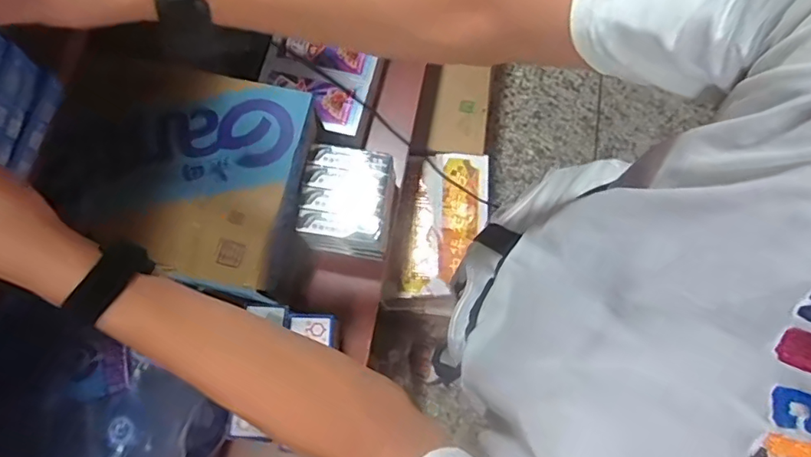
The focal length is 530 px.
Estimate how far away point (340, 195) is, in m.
0.80
